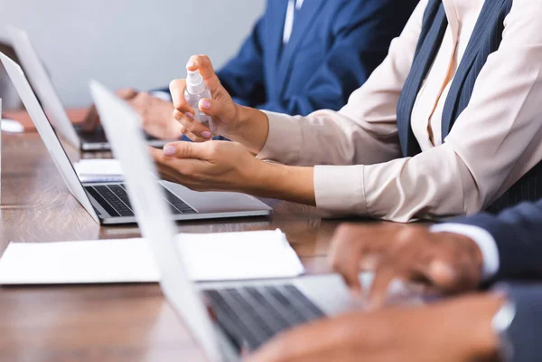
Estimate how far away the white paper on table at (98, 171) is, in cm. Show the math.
Endpoints: (75, 170), (121, 169)
Real span ≈ 7.2 cm
Apparent span = √((121 - 75)² + (170 - 169)²) = 46 px
Focal length ≈ 1240 px
Distance from the camera = focal length × real span / apparent span = 1240 × 7.2 / 46 = 194.1 cm
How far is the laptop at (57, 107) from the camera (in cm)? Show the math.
Endpoints: (9, 26), (160, 146)
Real span ≈ 36.1 cm
Apparent span = √((160 - 9)² + (146 - 26)²) = 193 px
Distance from the camera = focal length × real span / apparent span = 1240 × 36.1 / 193 = 231.9 cm
